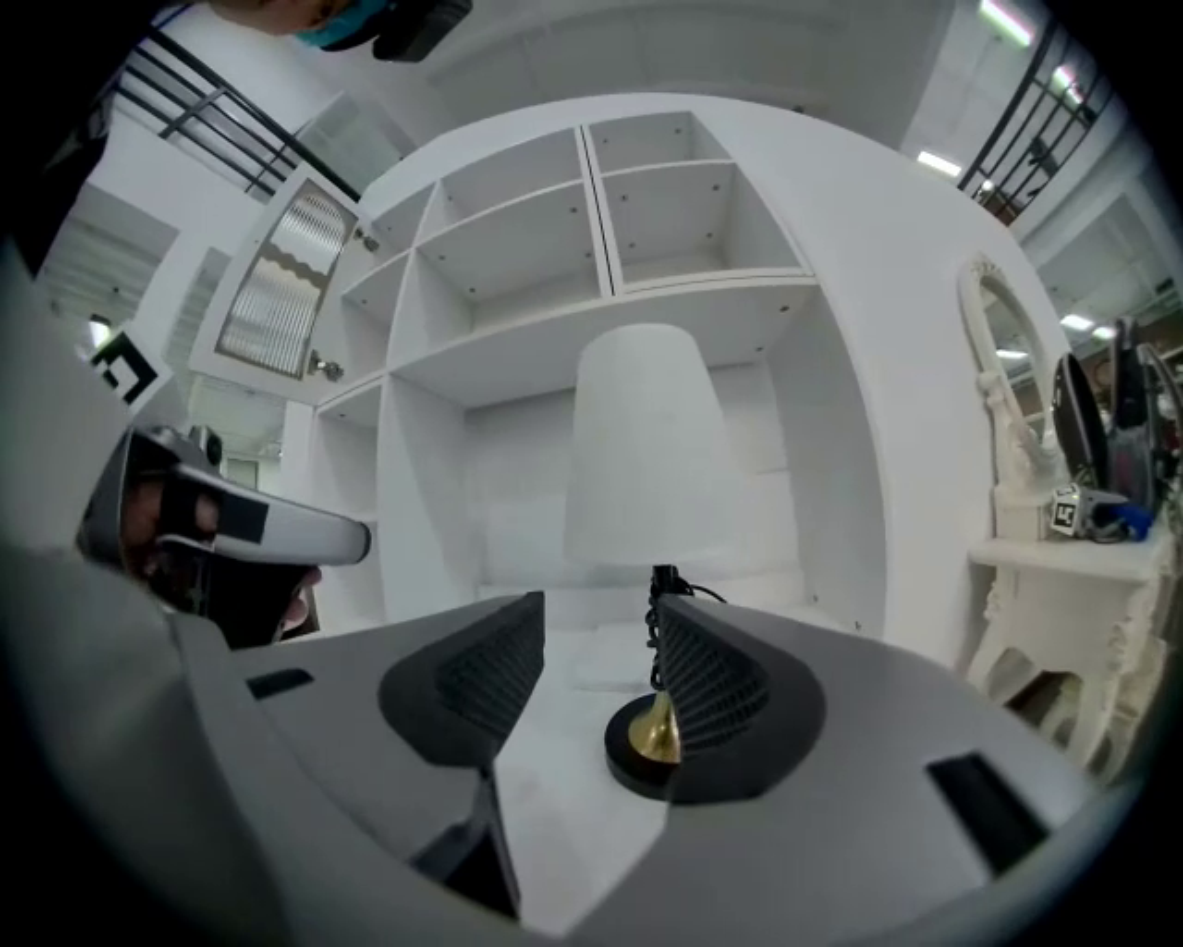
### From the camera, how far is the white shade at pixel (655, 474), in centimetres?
It's roughly 18.1 centimetres from the lens.

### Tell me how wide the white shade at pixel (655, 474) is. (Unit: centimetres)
Approximately 11.9 centimetres.

